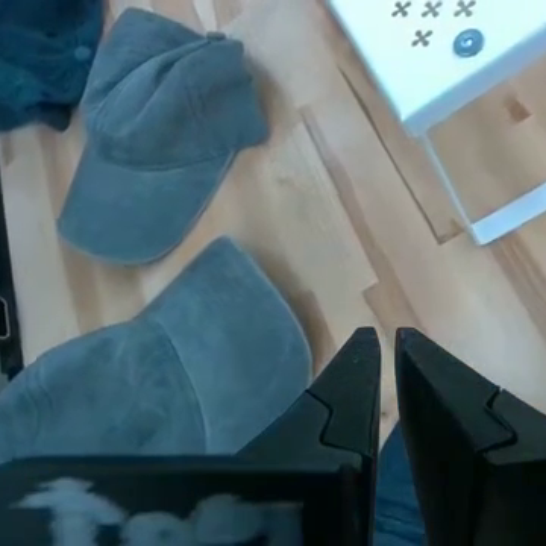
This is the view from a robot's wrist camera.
If a fog effect that thickens with distance were added to this image, which of the brim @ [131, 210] or the small button @ [467, 44] would stay more clearly visible?
the small button
If the image is cropped to the columns between its right edge and the small button @ [467, 44]'s center, is the brim's center inside the crop?
no
Moving leftward in the image from the brim, is the gripper heading away from or toward the small button @ [467, 44]?
away from
For a time-of-flight sensor at the lens, would the small button @ [467, 44] or the brim return its echo earlier? Answer the brim or the small button @ [467, 44].
the small button
